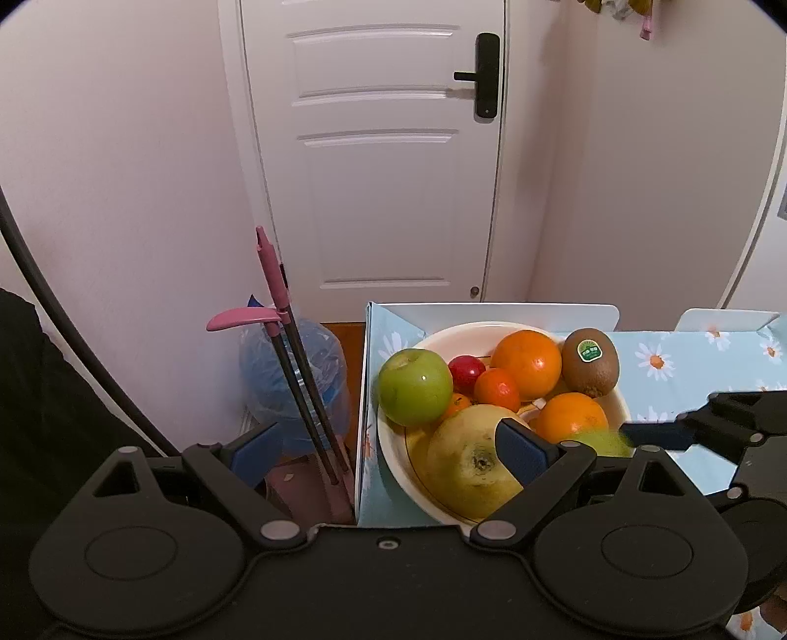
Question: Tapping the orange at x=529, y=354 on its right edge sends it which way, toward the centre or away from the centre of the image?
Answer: toward the centre

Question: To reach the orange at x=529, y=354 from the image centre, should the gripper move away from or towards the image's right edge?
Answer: towards

